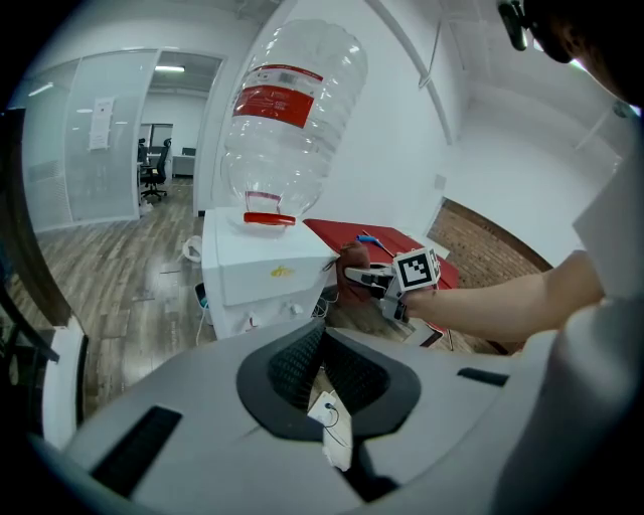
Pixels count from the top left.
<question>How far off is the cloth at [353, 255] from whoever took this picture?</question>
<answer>Roughly 34.0 cm</answer>
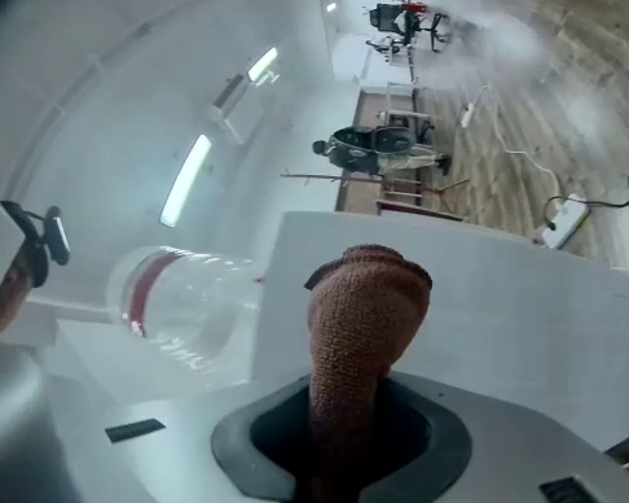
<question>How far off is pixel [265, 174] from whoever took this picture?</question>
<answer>Roughly 350.9 cm</answer>
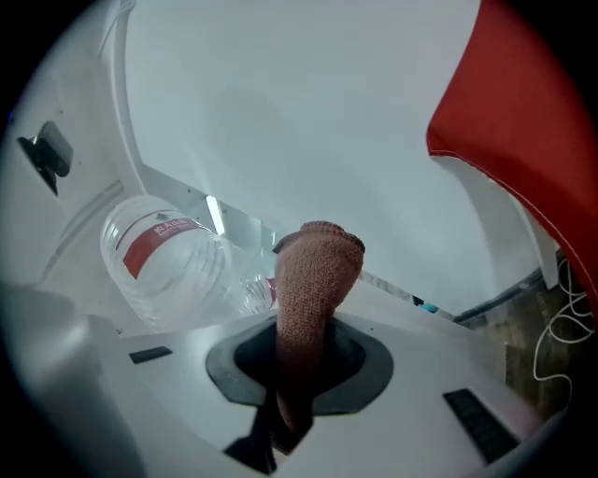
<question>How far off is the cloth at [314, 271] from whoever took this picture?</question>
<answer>Roughly 7.7 cm</answer>
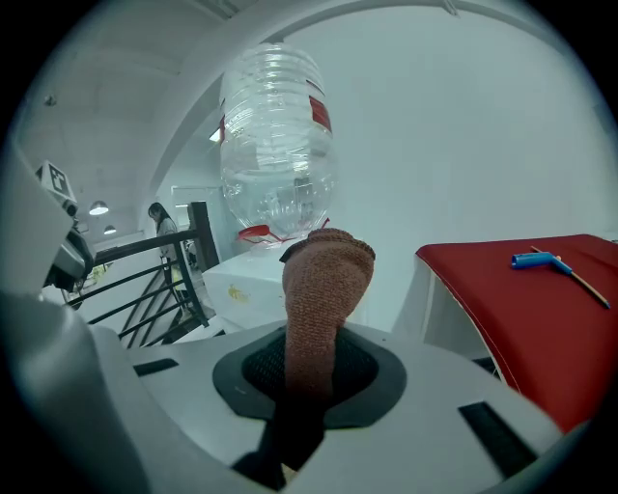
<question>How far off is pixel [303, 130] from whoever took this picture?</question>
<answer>Roughly 18.6 cm</answer>
